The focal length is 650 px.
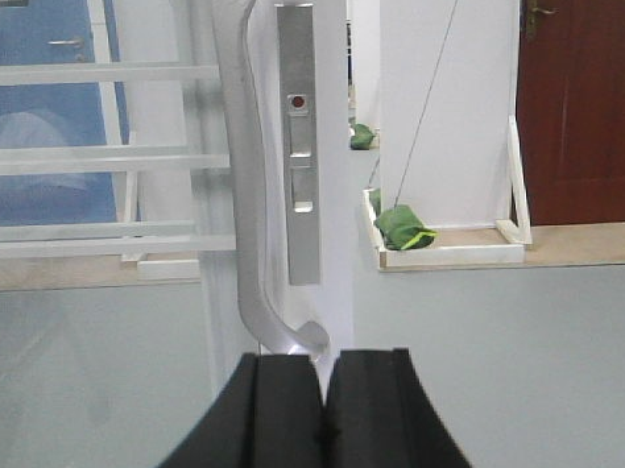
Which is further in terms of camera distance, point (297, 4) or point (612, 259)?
point (612, 259)

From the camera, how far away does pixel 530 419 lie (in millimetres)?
1703

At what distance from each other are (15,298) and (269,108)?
0.270 metres

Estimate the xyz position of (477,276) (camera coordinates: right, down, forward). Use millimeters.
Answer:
(688, 176, 2697)

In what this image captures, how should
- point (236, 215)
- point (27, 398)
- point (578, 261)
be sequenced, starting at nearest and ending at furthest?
point (236, 215) → point (27, 398) → point (578, 261)

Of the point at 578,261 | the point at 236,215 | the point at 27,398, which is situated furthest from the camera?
the point at 578,261

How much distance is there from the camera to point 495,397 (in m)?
1.811

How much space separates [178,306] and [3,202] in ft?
0.554

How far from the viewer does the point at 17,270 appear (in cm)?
53.5

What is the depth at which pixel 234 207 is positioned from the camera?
441 millimetres

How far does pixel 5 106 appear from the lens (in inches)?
20.56

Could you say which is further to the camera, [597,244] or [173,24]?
[597,244]

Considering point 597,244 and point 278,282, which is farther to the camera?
point 597,244

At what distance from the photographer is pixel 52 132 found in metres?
0.525

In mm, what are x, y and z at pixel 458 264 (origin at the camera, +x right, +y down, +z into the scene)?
(633, 132, 2816)

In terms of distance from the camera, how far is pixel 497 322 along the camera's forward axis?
2276mm

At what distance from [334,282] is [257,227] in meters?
0.096

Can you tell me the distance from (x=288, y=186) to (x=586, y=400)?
1582mm

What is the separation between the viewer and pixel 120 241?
528 millimetres

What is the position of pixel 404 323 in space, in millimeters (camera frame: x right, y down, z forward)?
(325, 319, 2303)

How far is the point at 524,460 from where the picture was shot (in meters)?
1.544

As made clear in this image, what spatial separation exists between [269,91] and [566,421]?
151.8cm

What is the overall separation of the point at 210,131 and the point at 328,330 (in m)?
0.183
